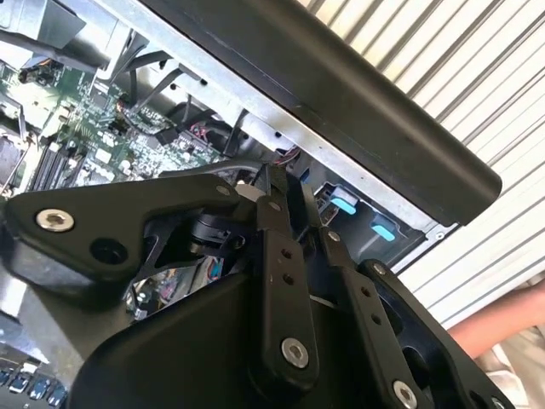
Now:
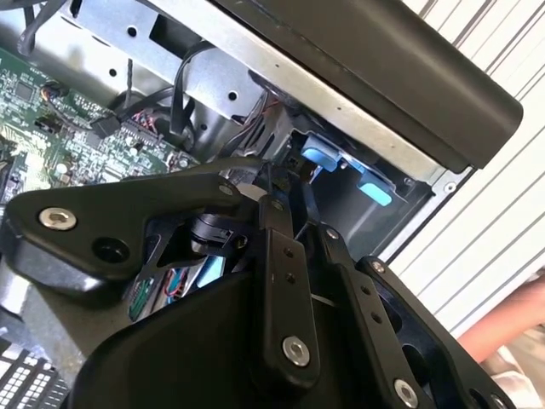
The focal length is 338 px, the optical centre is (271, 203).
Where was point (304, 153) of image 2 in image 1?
[331, 199]
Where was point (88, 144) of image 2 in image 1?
[148, 145]
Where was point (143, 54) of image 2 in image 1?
[209, 97]
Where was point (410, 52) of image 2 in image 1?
[418, 142]
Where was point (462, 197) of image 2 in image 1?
hidden
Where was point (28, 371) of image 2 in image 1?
hidden
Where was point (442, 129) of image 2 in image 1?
[437, 195]
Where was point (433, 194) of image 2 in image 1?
[426, 239]
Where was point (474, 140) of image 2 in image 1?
[461, 205]
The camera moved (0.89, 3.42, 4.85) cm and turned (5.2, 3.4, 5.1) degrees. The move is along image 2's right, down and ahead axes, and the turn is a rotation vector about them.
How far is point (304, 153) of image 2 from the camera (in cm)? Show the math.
Match in image 1: (331, 199)
Lens distortion: small
Corrected for the turn = (331, 199) rotated by (-5.2, -3.4, -5.1) degrees = (311, 225)
Disparity in y = 225 - 153 = 72 px
Pixels from centre = 225 - 203 = 22 px
Depth = (focal length × move down - pixels from centre × move ahead) / disparity = (338 × 3.42 - 22 × 4.85) / 72 = (1155.96 - 106.7) / 72 = 1049.26 / 72 = 14.6 cm
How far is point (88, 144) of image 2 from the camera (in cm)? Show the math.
Match in image 1: (148, 145)
Lens distortion: small
Corrected for the turn = (148, 145) rotated by (-5.2, -3.4, -5.1) degrees = (123, 187)
Disparity in y = 187 - 144 = 43 px
Pixels from centre = 187 - 203 = -16 px
Depth = (focal length × move down - pixels from centre × move ahead) / disparity = (338 × 3.42 - (-16) × 4.85) / 43 = (1155.96 - (-77.6)) / 43 = 1233.56 / 43 = 28.7 cm
